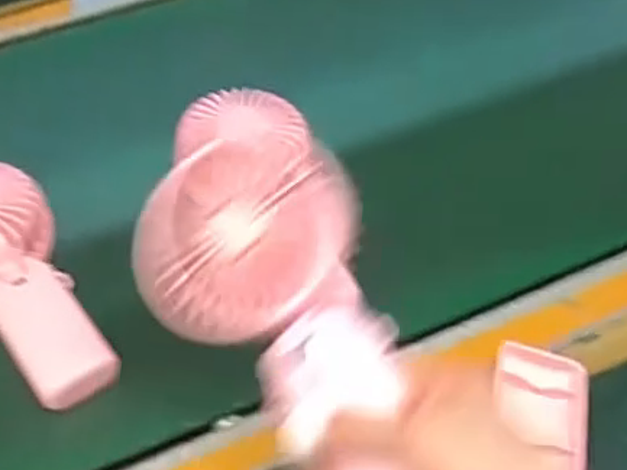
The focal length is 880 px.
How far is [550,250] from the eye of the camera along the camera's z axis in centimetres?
66.4

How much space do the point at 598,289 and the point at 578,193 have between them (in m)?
0.151

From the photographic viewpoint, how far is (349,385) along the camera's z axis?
35.1 centimetres

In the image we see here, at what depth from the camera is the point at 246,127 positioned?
57.9 centimetres

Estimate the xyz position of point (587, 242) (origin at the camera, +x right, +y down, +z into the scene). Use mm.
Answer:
(197, 5, 655)

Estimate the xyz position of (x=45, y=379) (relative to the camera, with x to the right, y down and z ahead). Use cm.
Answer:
(-14.3, 7.7, 46.0)

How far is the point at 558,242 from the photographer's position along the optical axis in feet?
2.169

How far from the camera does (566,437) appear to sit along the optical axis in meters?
0.447

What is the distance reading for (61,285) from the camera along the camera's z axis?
0.498 metres

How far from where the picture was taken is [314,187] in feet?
1.248

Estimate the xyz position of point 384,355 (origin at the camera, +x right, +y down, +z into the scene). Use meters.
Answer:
(0.028, 0.049, 0.360)

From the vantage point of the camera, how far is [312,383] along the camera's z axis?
0.356 meters

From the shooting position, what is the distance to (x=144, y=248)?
391 mm

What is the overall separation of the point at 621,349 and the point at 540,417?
0.251 ft
